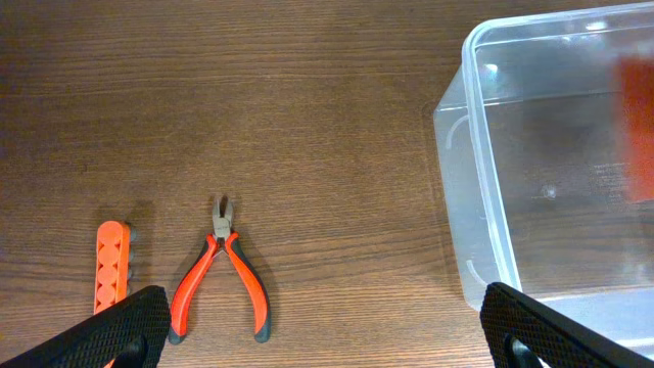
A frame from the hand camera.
**Question:** Which way, and how far, should the hand shift sideways to be centered on the small pliers?
**Answer:** Left: 3.2 inches.

**Question:** how far is the small pliers in front of gripper along the direction its pointing
**Answer:** 5.6 inches.

